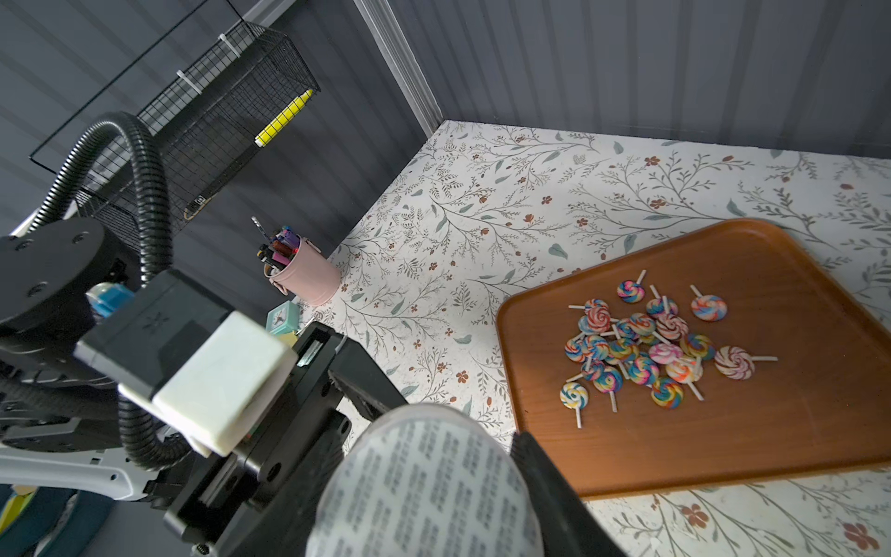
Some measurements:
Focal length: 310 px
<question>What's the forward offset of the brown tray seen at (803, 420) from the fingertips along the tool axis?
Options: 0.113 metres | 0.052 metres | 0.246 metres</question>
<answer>0.113 metres</answer>
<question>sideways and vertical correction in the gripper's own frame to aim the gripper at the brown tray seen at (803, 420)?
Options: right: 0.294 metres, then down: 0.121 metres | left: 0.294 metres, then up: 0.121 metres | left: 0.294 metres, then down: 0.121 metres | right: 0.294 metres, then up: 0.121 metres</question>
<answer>right: 0.294 metres, then down: 0.121 metres</answer>
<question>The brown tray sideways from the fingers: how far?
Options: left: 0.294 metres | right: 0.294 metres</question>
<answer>right: 0.294 metres</answer>
